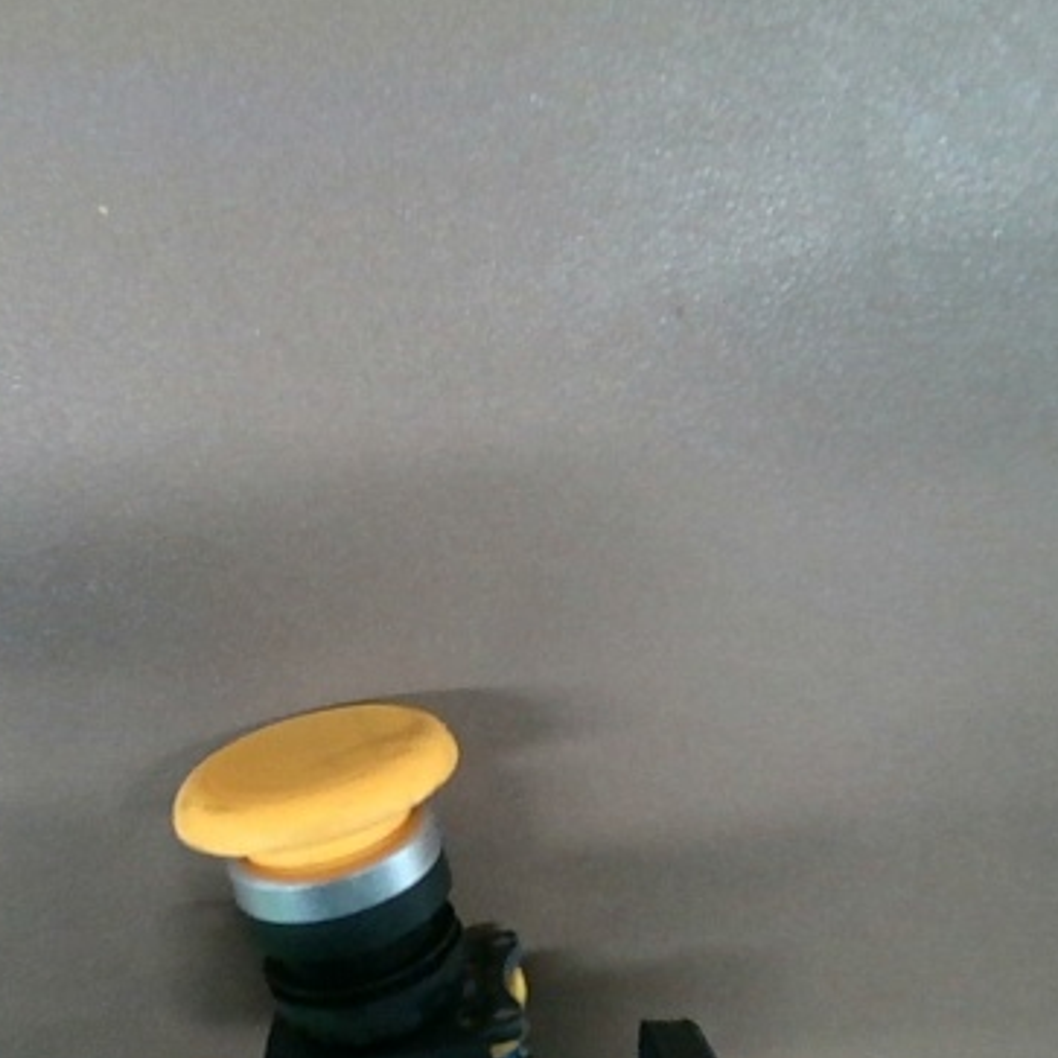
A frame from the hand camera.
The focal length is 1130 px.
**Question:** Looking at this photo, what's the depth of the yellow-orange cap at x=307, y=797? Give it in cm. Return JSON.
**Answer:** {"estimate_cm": 14.4}

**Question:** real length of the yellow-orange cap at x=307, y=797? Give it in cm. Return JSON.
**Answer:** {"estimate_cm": 3.8}

